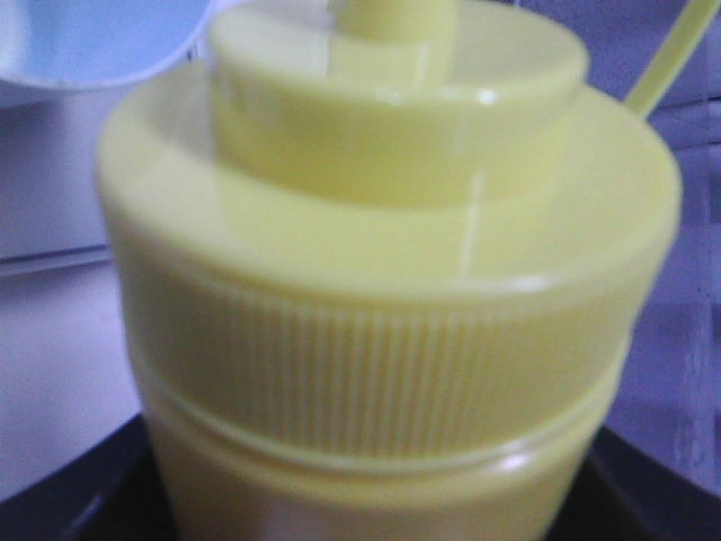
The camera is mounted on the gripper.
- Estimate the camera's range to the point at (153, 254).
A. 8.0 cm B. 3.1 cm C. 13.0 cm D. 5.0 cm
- D
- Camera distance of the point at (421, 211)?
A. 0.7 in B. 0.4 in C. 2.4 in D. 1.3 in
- C
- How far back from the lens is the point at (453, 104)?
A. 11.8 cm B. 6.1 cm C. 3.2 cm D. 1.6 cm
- B
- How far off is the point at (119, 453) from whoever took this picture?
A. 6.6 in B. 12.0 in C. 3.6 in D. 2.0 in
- D
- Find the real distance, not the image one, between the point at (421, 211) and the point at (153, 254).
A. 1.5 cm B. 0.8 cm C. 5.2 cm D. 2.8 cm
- D
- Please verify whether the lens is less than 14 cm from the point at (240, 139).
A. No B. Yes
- B
